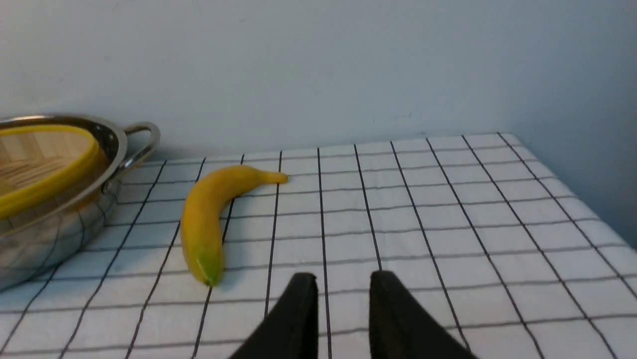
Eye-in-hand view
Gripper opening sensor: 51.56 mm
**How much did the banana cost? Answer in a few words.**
Can't tell from the photo.

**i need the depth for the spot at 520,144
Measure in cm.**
approximately 54.4 centimetres

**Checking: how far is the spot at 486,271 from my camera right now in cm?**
approximately 36.3 centimetres

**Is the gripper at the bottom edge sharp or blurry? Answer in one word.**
Blurry

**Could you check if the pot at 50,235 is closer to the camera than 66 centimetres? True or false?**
true

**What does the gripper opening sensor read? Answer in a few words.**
51.56 mm

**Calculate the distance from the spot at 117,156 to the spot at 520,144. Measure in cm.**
approximately 44.6 centimetres

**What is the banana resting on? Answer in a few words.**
A white surface with gridlines.

